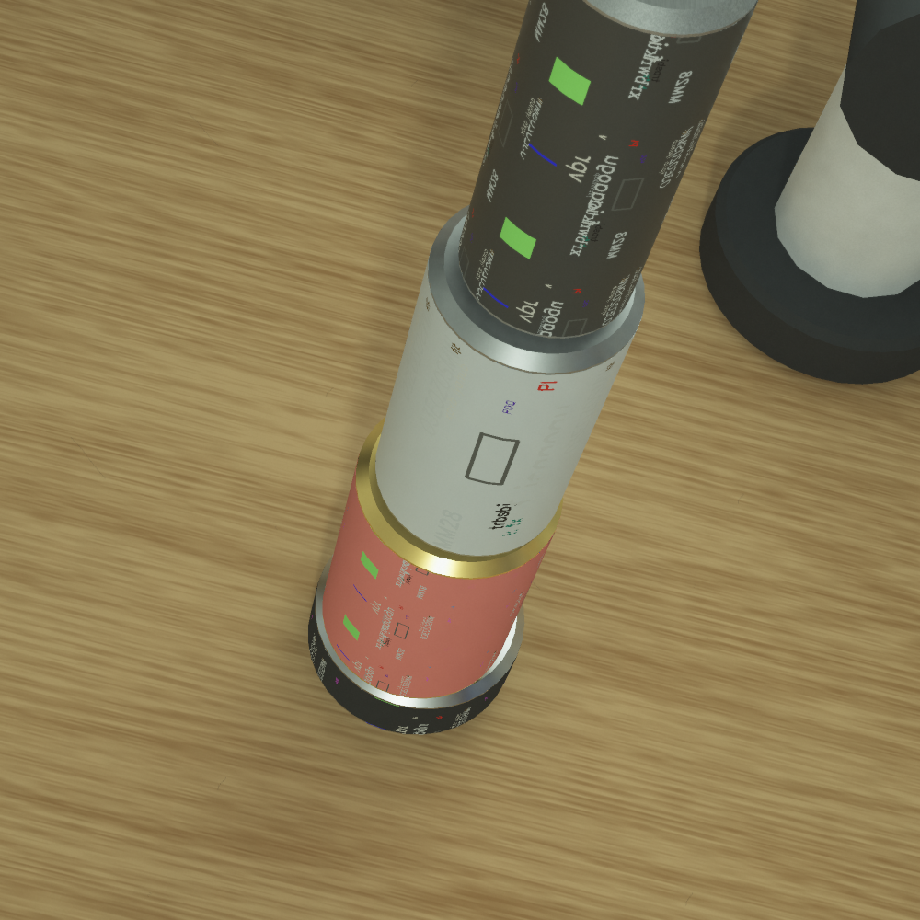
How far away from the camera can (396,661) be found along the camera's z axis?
0.720 metres

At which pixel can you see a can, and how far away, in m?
[488, 414], 0.581 m

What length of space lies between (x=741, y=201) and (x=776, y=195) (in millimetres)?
19

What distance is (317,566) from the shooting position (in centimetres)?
81.1

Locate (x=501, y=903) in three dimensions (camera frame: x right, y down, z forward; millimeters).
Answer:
(16, 172, 750)

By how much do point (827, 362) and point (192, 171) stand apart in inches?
12.16

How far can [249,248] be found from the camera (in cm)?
88.9

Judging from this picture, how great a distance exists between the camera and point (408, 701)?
0.751m

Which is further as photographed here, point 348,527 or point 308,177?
point 308,177

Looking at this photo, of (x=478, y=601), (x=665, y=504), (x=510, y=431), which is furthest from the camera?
(x=665, y=504)

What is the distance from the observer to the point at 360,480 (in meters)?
0.670

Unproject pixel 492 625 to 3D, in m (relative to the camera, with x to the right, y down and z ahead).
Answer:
(0.012, 0.060, 0.704)

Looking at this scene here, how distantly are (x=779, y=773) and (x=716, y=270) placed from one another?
244 millimetres

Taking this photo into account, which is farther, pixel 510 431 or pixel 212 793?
pixel 212 793

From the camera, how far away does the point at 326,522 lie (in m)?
0.823

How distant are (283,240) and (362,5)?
0.517ft

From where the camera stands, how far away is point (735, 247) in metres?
0.895

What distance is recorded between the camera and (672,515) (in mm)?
855
